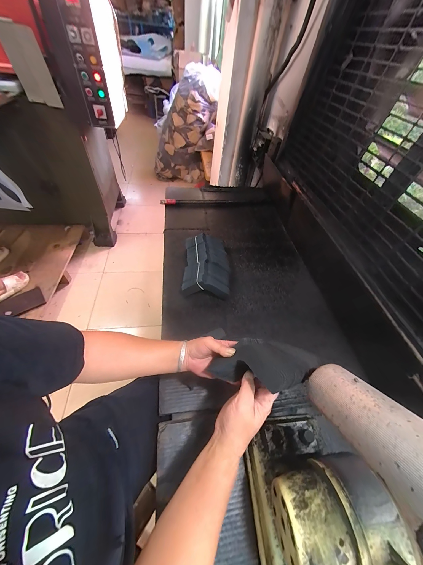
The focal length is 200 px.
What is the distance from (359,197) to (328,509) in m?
0.661

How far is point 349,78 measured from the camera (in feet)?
1.925

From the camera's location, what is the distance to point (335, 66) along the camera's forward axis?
0.676 meters

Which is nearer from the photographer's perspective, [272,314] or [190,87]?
[272,314]

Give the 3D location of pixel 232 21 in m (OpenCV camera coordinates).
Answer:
(0.099, -1.253, 0.972)

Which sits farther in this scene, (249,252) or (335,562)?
(249,252)

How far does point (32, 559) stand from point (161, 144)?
2727 millimetres

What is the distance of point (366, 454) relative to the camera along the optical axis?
0.187 meters

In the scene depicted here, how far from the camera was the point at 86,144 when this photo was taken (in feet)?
4.233

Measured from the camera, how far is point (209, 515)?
0.254 m

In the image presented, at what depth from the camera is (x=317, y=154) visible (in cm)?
73.5

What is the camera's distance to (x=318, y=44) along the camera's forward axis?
0.669m

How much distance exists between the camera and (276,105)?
1016 mm

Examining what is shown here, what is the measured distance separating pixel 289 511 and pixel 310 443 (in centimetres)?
16.6

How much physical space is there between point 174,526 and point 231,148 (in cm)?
166.3

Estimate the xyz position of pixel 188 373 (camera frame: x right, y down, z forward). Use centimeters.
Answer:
(-6.0, 23.3, 51.9)

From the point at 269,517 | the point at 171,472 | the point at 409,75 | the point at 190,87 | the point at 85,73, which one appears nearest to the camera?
the point at 269,517

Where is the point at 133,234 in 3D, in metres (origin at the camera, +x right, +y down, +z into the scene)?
(-0.746, -0.462, 1.942)

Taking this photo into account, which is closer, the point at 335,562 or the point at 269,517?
the point at 335,562

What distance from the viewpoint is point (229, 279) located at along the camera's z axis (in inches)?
27.53

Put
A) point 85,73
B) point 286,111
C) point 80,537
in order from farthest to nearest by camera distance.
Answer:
point 85,73 → point 286,111 → point 80,537

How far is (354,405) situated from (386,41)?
2.602 ft

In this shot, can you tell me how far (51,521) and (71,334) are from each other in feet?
0.731
